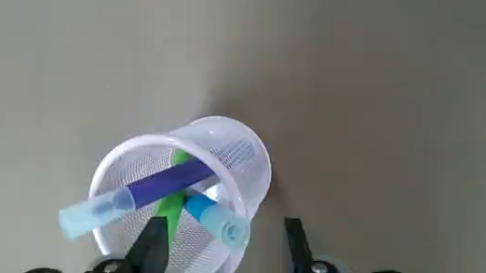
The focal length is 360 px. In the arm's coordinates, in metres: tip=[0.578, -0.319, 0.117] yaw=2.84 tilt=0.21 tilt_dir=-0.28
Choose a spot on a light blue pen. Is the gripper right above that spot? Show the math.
Light blue pen: pixel (216, 220)
Spot straight below the gripper: (239, 213)
Error right in the picture ~ -0.012 m
Error up in the picture ~ -0.005 m
Picture right, in the arm's axes = (cos(yaw), sin(yaw)) = (cos(2.84), sin(2.84)) = (-0.955, 0.297)
Picture up, in the arm's axes = (-sin(yaw), cos(yaw)) = (-0.297, -0.955)
Move = error right * picture right + error up * picture up = -0.012 * (-0.955, 0.297) + (-0.005) * (-0.297, -0.955) = (0.013, 0.001) m
Target = tip + move = (0.578, -0.319) + (0.013, 0.001) = (0.591, -0.318) m
Length of the move = sqrt(0.013**2 + 0.001**2) = 0.013 m
Lined up (within 0.02 m)? 0.013 < 0.02, so yes
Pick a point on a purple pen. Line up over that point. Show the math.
Purple pen: pixel (147, 190)
Spot straight below the gripper: (239, 213)
Error right in the picture ~ -0.057 m
Error up in the picture ~ 0.003 m
Picture right, in the arm's axes = (cos(yaw), sin(yaw)) = (cos(2.84), sin(2.84)) = (-0.955, 0.297)
Picture up, in the arm's axes = (-sin(yaw), cos(yaw)) = (-0.297, -0.955)
Move = error right * picture right + error up * picture up = -0.057 * (-0.955, 0.297) + 0.003 * (-0.297, -0.955) = (0.054, -0.020) m
Target = tip + move = (0.578, -0.319) + (0.054, -0.020) = (0.632, -0.339) m
Length of the move = sqrt(0.054**2 + (-0.020)**2) = 0.058 m
Lined up before moving (within 0.02 m)? 0.058 >= 0.02, so no
